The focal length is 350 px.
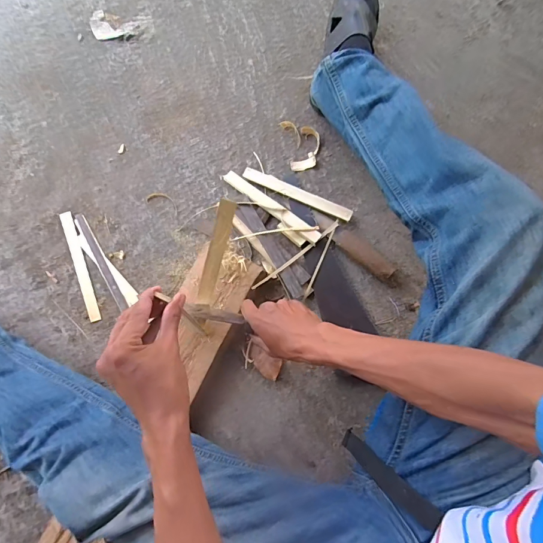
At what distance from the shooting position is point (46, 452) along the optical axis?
475 millimetres

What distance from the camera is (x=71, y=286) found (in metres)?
0.69

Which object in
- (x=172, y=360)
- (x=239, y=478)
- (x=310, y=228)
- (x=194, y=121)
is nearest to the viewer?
(x=172, y=360)

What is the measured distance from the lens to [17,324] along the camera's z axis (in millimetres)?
679

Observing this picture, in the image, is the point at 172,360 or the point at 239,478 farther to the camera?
the point at 239,478

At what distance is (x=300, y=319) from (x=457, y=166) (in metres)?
0.29

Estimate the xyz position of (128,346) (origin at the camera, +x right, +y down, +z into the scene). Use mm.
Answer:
(-139, 73, 344)

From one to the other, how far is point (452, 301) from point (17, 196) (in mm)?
814

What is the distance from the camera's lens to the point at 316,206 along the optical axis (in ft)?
2.23

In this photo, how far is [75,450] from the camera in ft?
1.51

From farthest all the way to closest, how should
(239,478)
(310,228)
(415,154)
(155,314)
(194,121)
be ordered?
(194,121) → (310,228) → (415,154) → (239,478) → (155,314)

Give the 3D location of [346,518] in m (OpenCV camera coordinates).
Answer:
(0.083, 0.274, 0.391)

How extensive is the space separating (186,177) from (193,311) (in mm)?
305

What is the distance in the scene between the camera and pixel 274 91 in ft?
2.44

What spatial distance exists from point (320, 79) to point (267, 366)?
0.54 m

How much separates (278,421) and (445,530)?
0.35 metres

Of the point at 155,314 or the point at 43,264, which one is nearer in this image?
the point at 155,314

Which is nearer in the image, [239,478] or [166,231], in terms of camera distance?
[239,478]

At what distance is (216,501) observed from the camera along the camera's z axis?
0.43 m

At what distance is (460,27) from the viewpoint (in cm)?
74.2

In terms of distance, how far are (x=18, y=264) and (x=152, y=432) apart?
1.814 feet

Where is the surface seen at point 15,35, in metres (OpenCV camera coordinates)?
(-0.558, -0.515, 0.779)

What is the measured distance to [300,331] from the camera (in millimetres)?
464
